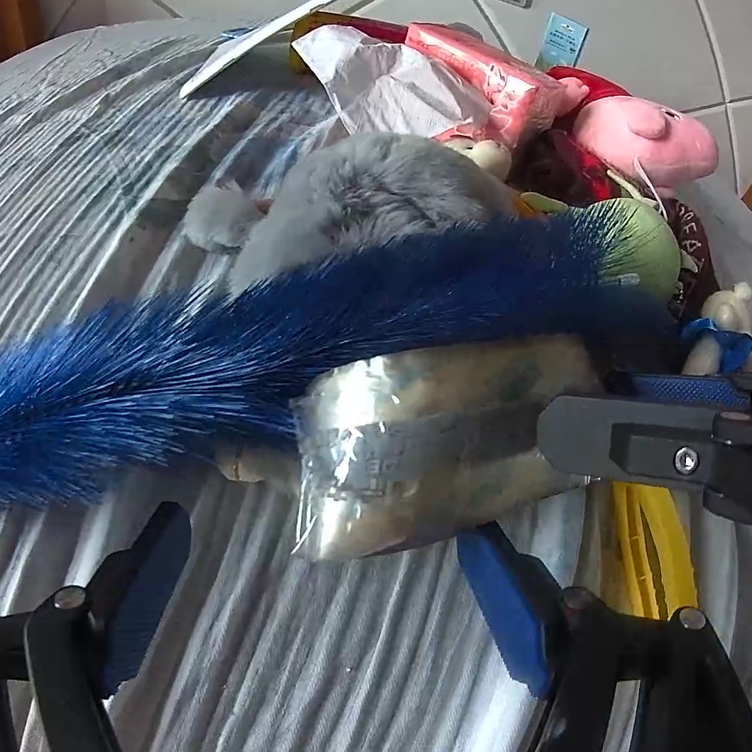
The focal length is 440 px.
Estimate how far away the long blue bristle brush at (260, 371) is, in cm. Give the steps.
Physical size ≈ 4.1 cm
Endpoints: (240, 295), (280, 441)
Apparent size = √((280 − 240)² + (441 − 295)²) = 151 px
Distance from the camera = focal length × physical size / apparent size = 440 × 4.1 / 151 = 11.9 cm
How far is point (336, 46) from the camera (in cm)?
20.7
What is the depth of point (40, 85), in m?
0.321
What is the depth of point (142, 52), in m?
0.348
